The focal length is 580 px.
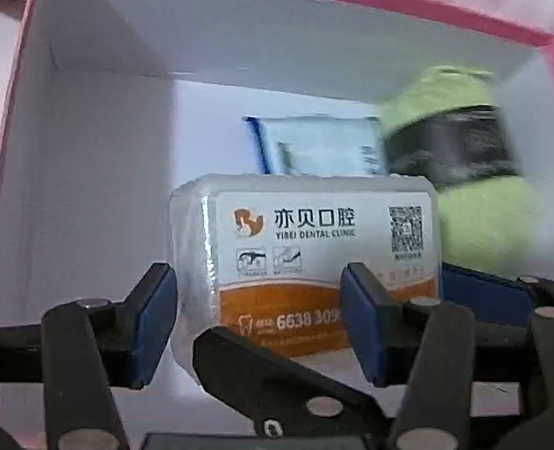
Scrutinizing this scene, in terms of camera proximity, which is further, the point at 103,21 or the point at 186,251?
the point at 103,21

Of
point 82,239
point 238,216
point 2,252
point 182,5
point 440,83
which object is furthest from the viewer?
point 440,83

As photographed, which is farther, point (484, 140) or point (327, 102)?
point (327, 102)

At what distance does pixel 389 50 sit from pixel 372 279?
0.678 ft

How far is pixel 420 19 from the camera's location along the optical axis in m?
0.283

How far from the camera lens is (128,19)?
26.9 centimetres

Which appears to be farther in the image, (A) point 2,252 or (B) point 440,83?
(B) point 440,83

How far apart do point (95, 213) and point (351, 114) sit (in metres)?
0.170

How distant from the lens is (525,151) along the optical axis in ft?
1.080

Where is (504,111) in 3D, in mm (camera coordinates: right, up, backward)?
(147, 69, -346)

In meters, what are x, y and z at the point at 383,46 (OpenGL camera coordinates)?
(0.059, 0.097, -0.304)

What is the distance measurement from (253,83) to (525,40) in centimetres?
16.4

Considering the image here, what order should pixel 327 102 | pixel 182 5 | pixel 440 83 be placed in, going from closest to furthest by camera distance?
1. pixel 182 5
2. pixel 440 83
3. pixel 327 102

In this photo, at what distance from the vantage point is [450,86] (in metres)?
0.310

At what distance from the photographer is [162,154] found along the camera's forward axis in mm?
313

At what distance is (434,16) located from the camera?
0.280 m

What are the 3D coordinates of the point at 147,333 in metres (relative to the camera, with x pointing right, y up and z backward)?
(-0.026, -0.022, -0.114)

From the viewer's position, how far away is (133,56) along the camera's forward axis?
11.86 inches

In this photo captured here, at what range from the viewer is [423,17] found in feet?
0.923

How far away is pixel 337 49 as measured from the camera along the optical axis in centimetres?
30.6

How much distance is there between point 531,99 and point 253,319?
0.254 metres

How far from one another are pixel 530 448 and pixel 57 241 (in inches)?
10.33
